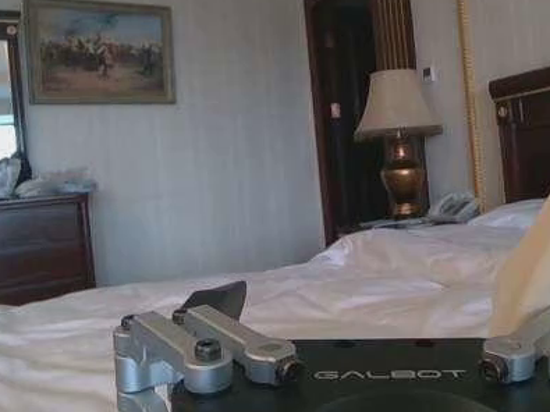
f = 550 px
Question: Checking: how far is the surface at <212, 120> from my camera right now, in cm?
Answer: Approx. 360.1cm

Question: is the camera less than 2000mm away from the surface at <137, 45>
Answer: No

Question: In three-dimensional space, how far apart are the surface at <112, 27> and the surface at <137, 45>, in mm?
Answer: Approx. 171mm

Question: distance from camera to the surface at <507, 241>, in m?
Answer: Approx. 1.300m

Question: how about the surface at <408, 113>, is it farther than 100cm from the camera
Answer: Yes

